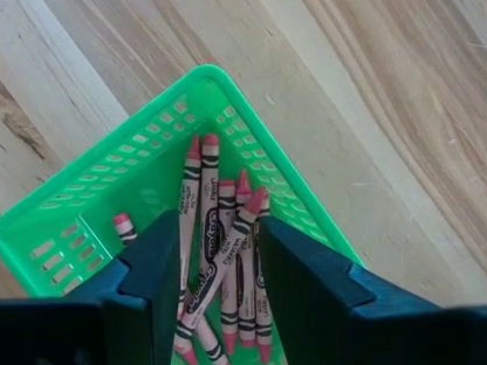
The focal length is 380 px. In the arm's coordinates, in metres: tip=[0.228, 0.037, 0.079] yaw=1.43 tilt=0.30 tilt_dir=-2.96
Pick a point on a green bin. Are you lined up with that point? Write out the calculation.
Green bin: pixel (104, 206)
Where the gripper would land: (231, 189)
Offset right in the image ≈ -0.067 m
Offset up in the image ≈ -0.011 m
Image right, in the arm's axes = (cos(yaw), sin(yaw)) = (cos(1.43), sin(1.43)) = (0.140, 0.990)
Image up, in the arm's axes = (-sin(yaw), cos(yaw)) = (-0.990, 0.140)
Move = offset right · image right + offset up · image up = -0.067 · (0.140, 0.990) + (-0.011) · (-0.990, 0.140) = (0.002, -0.068) m
Goal = tip + move = (0.228, 0.037) + (0.002, -0.068) = (0.230, -0.031) m
Length of the move = √(0.002² + (-0.068)²) = 0.068 m
Lined up (within 0.02 m)? 0.068 ≥ 0.02, so no
